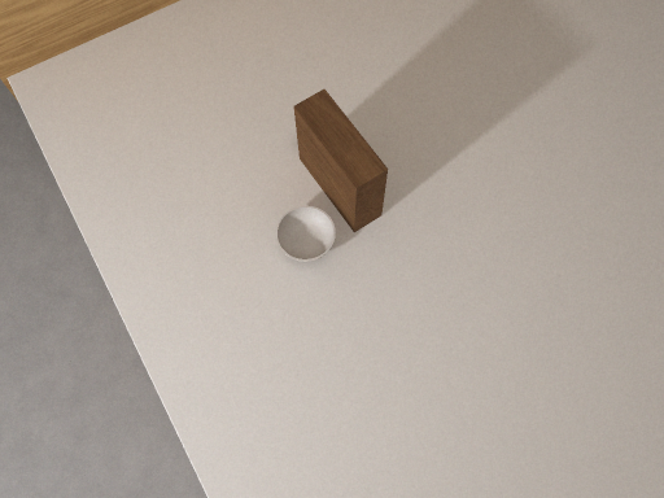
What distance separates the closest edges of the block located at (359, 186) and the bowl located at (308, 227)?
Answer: Roughly 24 mm.
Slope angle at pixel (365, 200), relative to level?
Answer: Roughly 90°.
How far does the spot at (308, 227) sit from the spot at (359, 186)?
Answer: Roughly 175 mm.
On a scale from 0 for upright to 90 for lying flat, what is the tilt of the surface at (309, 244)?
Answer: Roughly 89°.
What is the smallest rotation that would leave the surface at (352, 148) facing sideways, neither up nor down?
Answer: Roughly 90°.
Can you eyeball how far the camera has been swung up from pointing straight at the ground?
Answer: Roughly 22°.
